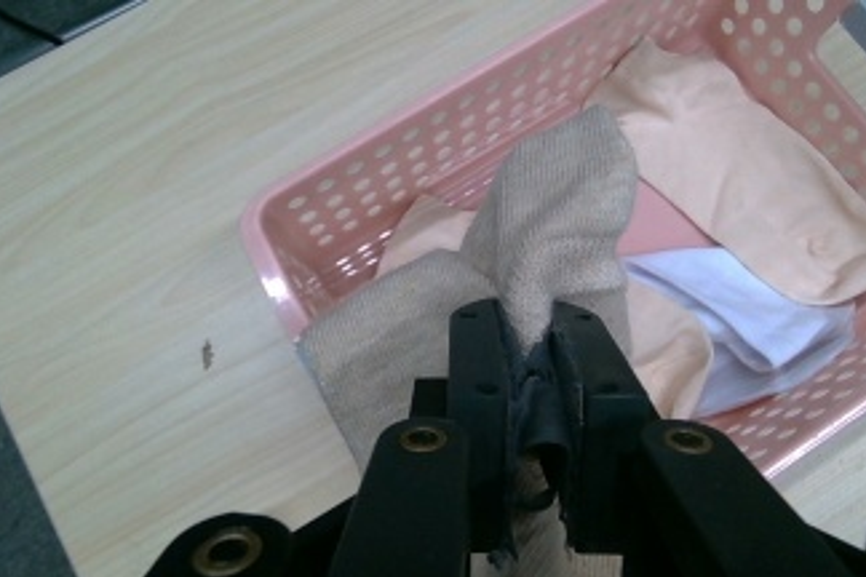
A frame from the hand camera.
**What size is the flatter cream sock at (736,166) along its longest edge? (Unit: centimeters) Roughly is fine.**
18 cm.

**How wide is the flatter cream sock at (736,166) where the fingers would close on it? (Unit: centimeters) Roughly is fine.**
8 cm.

